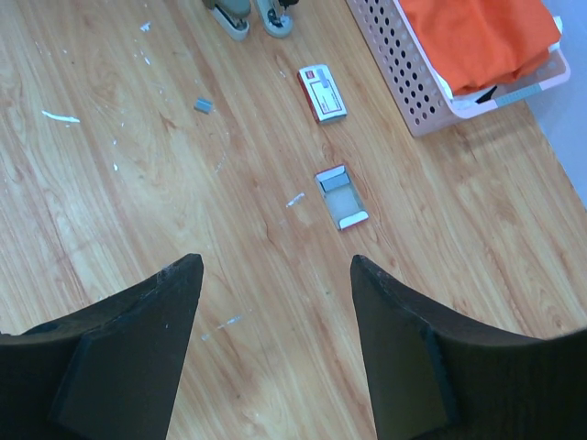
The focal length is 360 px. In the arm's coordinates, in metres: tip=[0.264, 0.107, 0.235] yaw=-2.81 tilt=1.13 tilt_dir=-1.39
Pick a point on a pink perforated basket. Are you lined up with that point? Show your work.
Pink perforated basket: at (425, 105)
Spot straight below the gripper: (216, 287)
Error right in the image ≈ 0.225 m
Error up in the image ≈ 0.210 m
Image right, in the arm's axes = (cos(yaw), sin(yaw)) = (cos(-2.81), sin(-2.81)) = (-0.946, -0.326)
Image up, in the arm's axes = (-sin(yaw), cos(yaw)) = (0.326, -0.946)
Move = error right · image right + error up · image up = 0.225 · (-0.946, -0.326) + 0.210 · (0.326, -0.946) = (-0.144, -0.272) m
New position = tip + move = (0.264, 0.107) + (-0.144, -0.272) = (0.120, -0.165) m
Distance to move = √((-0.144)² + (-0.272)²) = 0.308 m
Lined up (within 0.02 m)? 0.308 ≥ 0.02, so no
